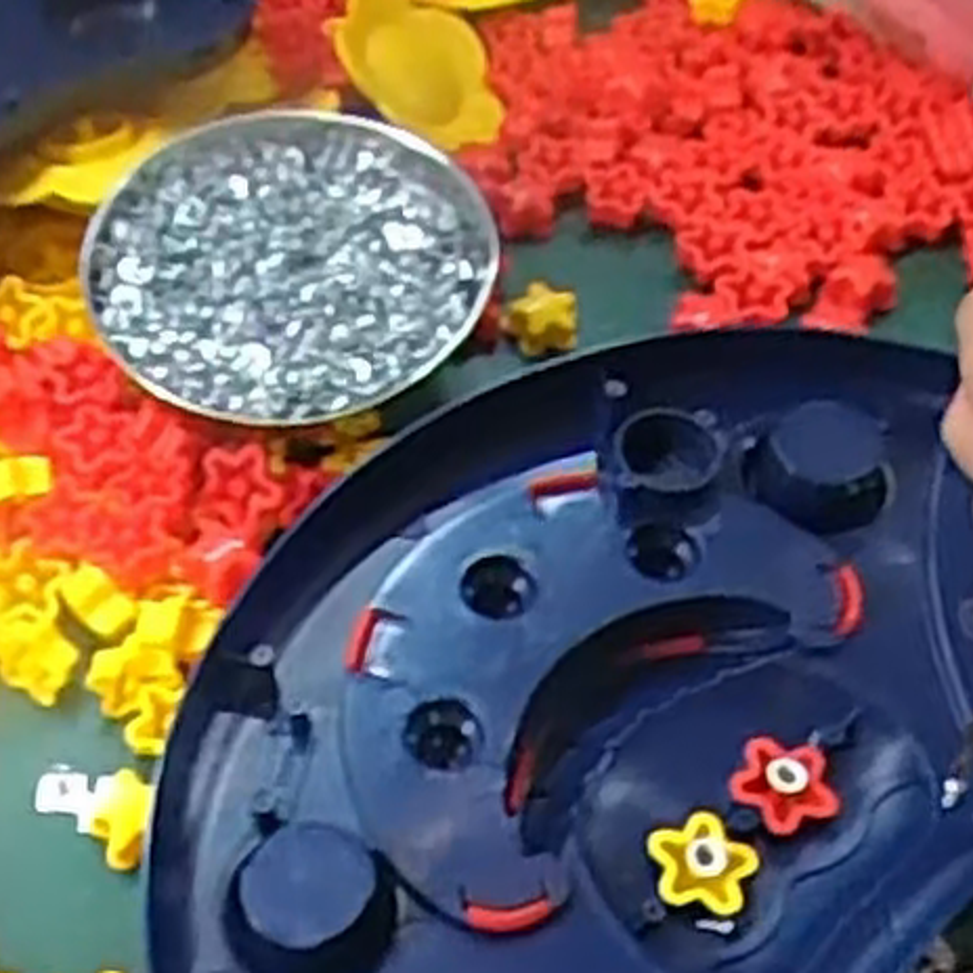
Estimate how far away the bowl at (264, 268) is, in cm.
50.3
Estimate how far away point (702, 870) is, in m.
0.385
